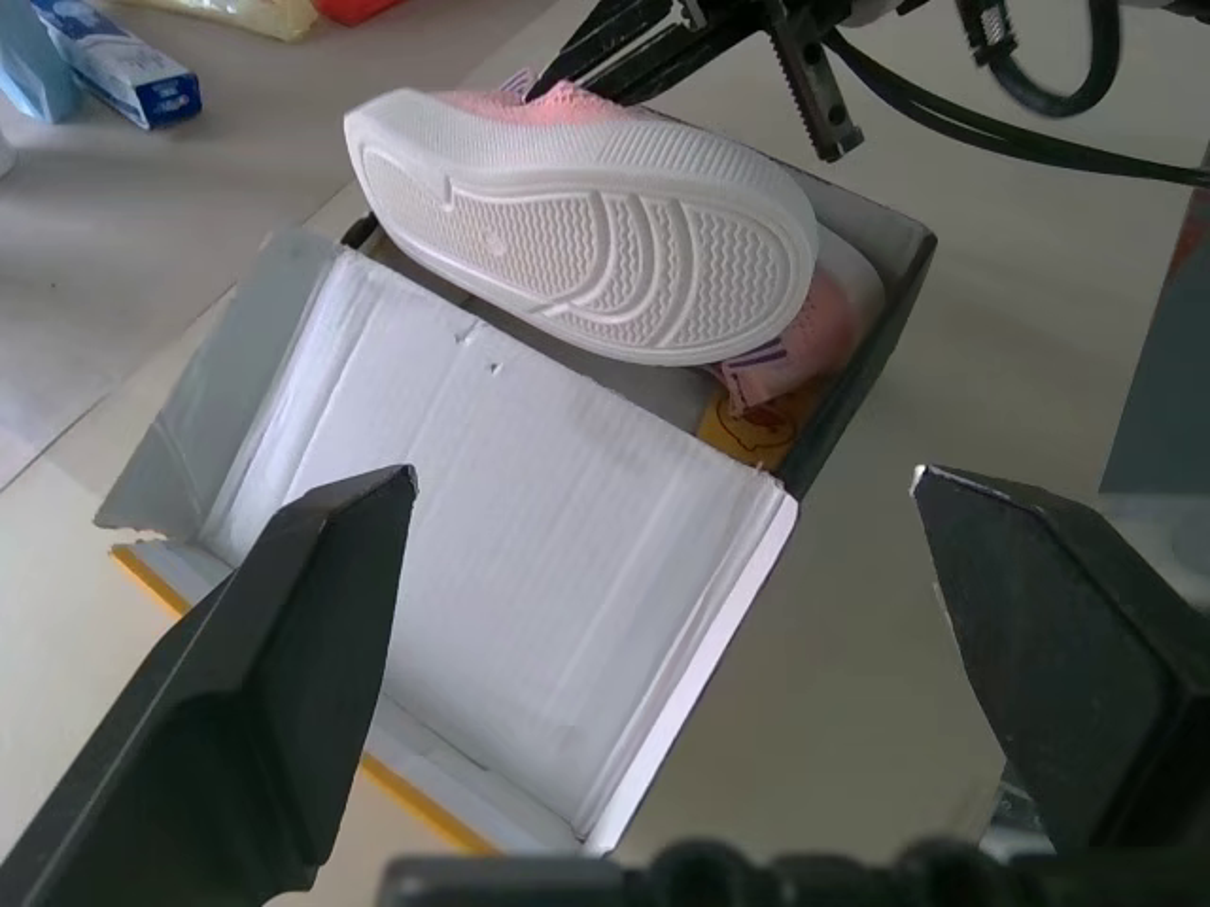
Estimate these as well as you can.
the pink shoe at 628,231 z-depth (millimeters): 195
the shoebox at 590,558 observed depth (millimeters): 216
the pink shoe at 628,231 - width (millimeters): 67
